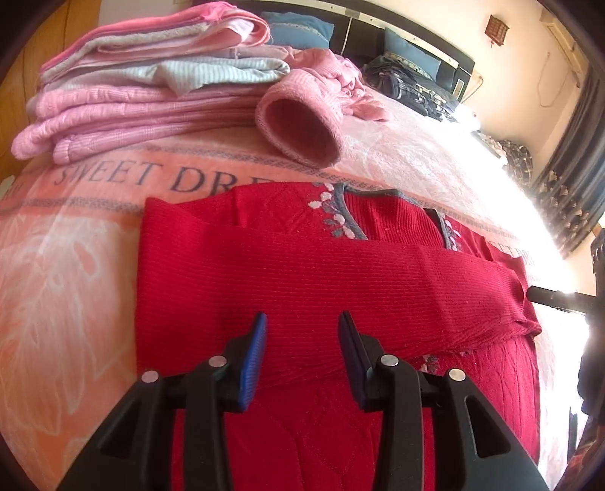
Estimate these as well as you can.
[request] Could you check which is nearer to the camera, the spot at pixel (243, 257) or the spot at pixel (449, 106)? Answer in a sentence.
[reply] Depth-wise, of the spot at pixel (243, 257) and the spot at pixel (449, 106), the nearer is the spot at pixel (243, 257).
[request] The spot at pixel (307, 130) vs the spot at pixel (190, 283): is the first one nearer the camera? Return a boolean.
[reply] False
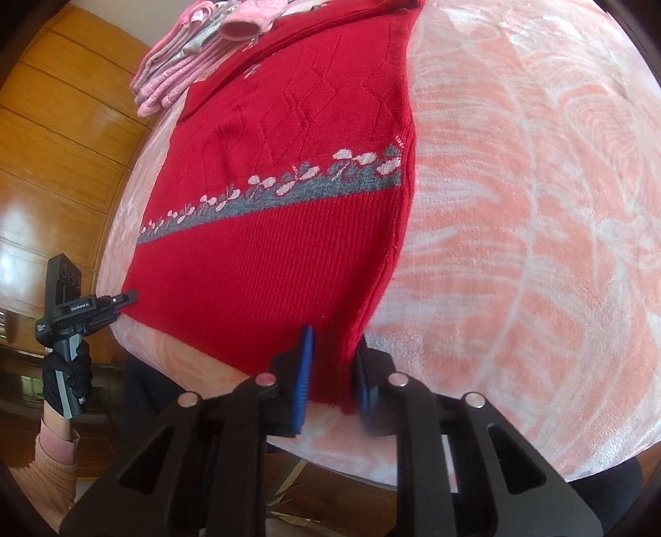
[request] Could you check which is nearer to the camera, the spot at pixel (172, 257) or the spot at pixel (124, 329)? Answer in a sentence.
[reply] Depth-wise, of the spot at pixel (172, 257) and the spot at pixel (124, 329), the nearer is the spot at pixel (172, 257).
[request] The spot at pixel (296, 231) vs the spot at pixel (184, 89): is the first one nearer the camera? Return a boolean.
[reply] True
